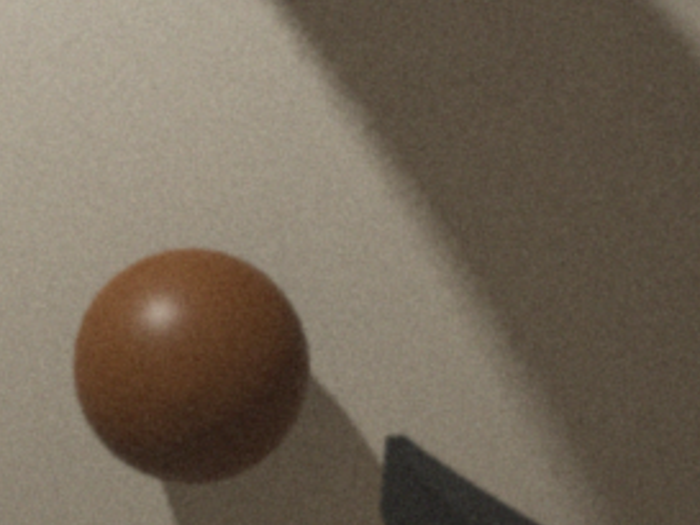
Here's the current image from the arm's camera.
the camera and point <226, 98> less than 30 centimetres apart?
Yes
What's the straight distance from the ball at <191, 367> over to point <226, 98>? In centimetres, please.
9.9 centimetres or so.
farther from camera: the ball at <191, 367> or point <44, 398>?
Looks like point <44, 398>.
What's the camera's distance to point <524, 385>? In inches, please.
9.8 inches or so.
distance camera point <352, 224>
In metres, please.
Roughly 0.234 metres.
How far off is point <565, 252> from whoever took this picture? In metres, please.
0.246 metres from the camera.
